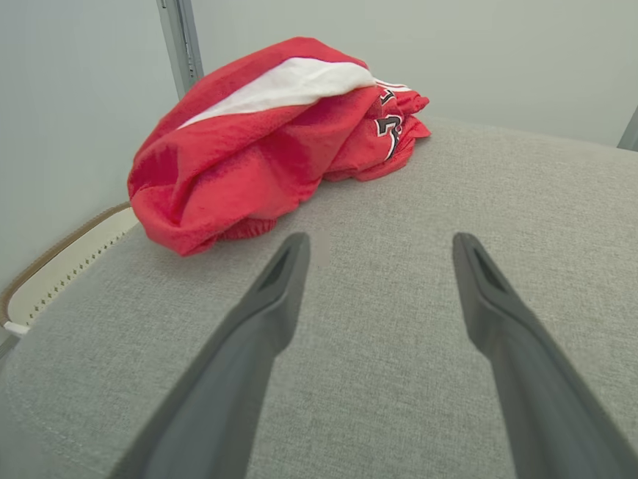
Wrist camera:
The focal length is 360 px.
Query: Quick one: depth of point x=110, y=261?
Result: 297mm
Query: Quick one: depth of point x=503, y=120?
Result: 713mm
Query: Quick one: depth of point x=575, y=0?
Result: 550mm
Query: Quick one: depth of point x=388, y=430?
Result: 188mm
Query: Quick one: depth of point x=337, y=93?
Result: 266mm
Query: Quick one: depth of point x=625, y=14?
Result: 533mm
